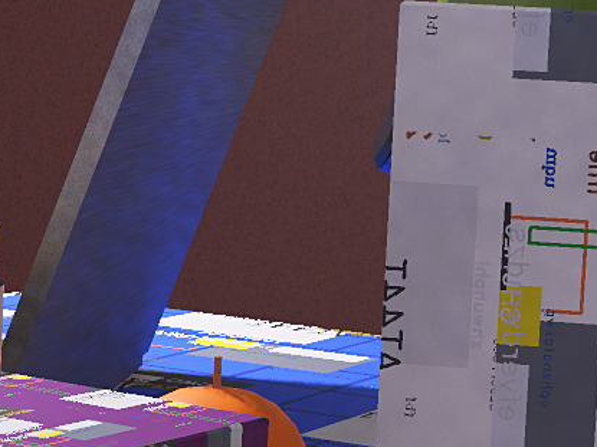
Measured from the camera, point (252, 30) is 91.3 centimeters away.
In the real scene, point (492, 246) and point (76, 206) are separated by 32.7 centimeters, point to point.
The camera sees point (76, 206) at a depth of 68.8 centimeters.
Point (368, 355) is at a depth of 108.8 centimeters.
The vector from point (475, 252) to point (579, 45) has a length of 4.4 centimeters.
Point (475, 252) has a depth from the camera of 38.1 centimeters.
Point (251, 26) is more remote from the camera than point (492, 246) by 52.3 centimeters.
